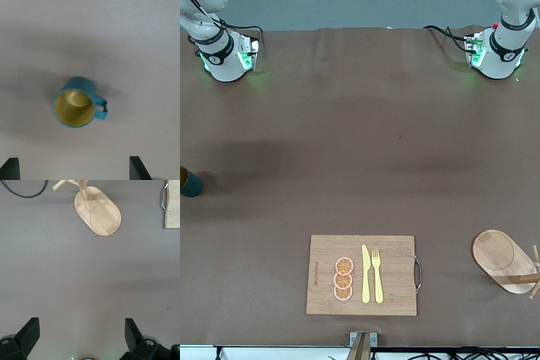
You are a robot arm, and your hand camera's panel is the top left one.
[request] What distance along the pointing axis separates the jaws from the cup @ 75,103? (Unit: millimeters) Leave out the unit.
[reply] 281
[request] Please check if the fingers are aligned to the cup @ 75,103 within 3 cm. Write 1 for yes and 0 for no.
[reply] 1
